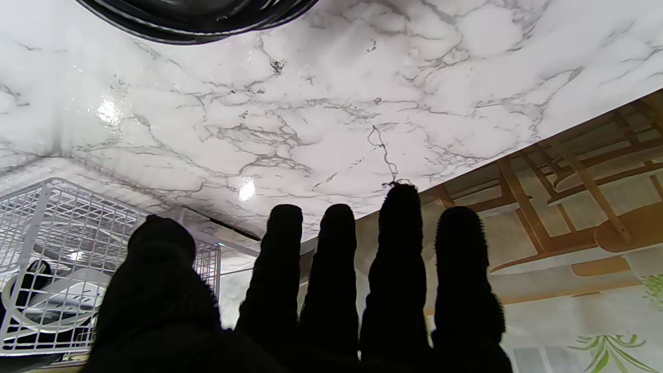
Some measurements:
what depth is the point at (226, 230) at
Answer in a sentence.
The estimated depth of the point at (226, 230) from the camera is 454 millimetres.
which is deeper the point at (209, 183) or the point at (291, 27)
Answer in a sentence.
In terms of distance to the camera, between the point at (209, 183) and the point at (291, 27) the larger belongs to the point at (209, 183).
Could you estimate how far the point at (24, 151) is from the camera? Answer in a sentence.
The point at (24, 151) appears at a camera distance of 237 millimetres.
